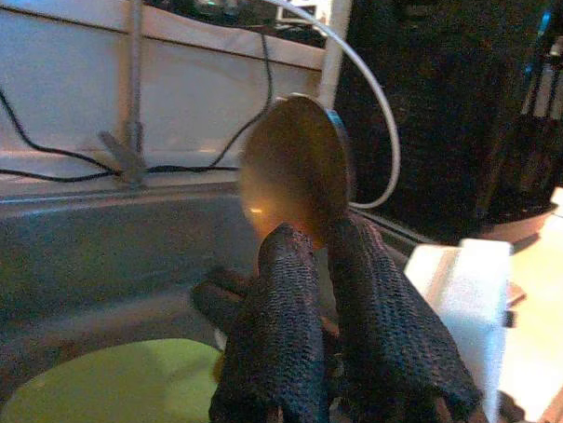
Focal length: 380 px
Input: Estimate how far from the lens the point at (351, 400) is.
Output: 6.2 centimetres
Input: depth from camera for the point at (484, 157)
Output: 45.3 centimetres
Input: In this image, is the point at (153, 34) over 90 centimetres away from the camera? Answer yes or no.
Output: No
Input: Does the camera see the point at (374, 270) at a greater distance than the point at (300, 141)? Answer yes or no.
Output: No
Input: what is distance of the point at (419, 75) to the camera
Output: 49.5 centimetres
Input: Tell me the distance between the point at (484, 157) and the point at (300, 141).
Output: 37.6 centimetres
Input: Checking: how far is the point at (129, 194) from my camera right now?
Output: 49.9 centimetres
